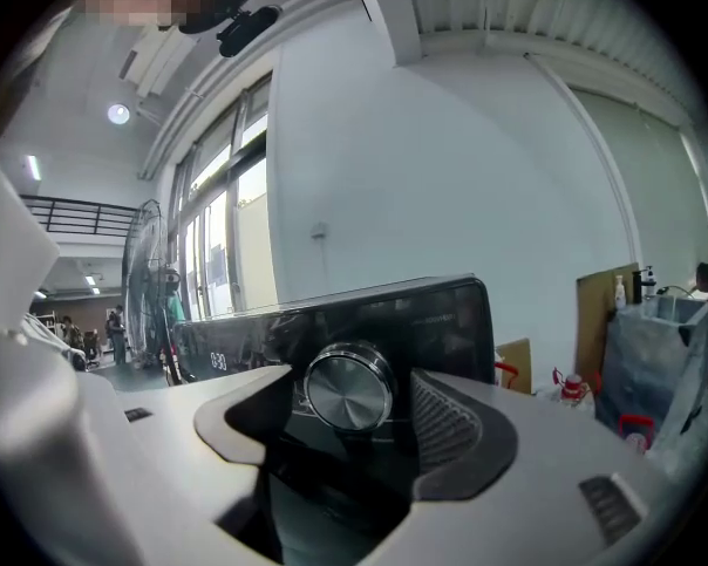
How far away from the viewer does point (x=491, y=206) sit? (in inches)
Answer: From the viewpoint of this photo, point (x=491, y=206) is 27.6 inches away.
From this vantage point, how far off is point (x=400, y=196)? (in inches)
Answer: Seen from the camera, point (x=400, y=196) lies at a depth of 33.6 inches.
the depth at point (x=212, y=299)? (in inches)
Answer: In this image, the depth of point (x=212, y=299) is roughly 79.2 inches.
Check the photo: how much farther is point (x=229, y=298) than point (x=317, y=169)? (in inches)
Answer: The difference in camera distance, point (x=229, y=298) minus point (x=317, y=169), is 33.0 inches.
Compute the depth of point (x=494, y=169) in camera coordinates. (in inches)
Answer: The distance from the camera to point (x=494, y=169) is 26.7 inches.
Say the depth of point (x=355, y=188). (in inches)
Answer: Point (x=355, y=188) has a depth from the camera of 36.8 inches.
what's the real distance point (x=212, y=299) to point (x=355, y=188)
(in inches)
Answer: The distance separating point (x=212, y=299) and point (x=355, y=188) is roughly 91.4 inches.
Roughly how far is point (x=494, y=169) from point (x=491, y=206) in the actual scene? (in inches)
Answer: The real-world distance between point (x=494, y=169) and point (x=491, y=206) is approximately 8.6 inches.
